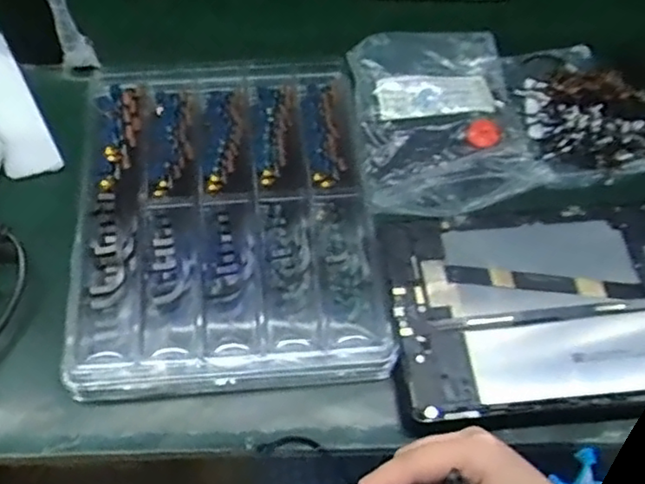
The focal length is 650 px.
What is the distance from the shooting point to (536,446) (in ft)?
1.481

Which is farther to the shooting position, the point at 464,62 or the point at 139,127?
the point at 464,62

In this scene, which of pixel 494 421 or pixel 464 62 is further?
pixel 464 62

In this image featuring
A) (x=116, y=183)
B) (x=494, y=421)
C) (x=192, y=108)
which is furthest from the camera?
(x=192, y=108)

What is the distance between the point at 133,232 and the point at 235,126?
12.8 cm

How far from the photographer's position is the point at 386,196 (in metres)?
0.527

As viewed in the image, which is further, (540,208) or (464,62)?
(464,62)

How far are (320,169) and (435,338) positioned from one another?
0.162m

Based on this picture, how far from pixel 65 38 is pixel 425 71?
1.035ft

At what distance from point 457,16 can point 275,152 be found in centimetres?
30.0

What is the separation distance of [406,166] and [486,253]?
0.103 metres

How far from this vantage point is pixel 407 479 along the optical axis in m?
0.333

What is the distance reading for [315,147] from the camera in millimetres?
534

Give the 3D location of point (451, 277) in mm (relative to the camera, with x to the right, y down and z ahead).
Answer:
(93, 25, 476)

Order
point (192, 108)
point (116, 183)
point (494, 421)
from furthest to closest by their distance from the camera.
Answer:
1. point (192, 108)
2. point (116, 183)
3. point (494, 421)

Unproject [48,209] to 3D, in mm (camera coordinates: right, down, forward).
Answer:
(-231, -27, 541)

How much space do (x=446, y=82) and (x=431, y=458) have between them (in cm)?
34.7

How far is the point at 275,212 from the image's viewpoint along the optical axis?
500 millimetres

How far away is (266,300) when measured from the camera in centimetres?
46.5

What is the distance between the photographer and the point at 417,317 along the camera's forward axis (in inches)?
18.03

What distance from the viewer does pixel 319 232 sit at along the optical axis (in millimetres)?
493

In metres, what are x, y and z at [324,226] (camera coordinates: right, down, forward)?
(0.002, -0.012, 0.496)

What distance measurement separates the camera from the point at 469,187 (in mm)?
523
